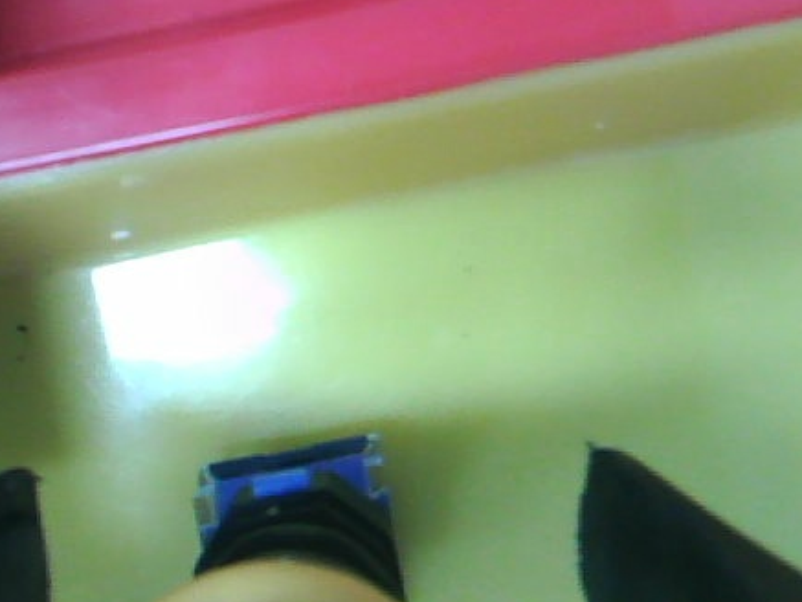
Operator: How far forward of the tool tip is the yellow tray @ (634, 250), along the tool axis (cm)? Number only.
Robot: 5.3
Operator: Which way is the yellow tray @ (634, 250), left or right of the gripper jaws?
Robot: right
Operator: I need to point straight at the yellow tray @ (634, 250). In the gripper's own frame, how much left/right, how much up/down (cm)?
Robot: right: 5.4 / up: 2.1
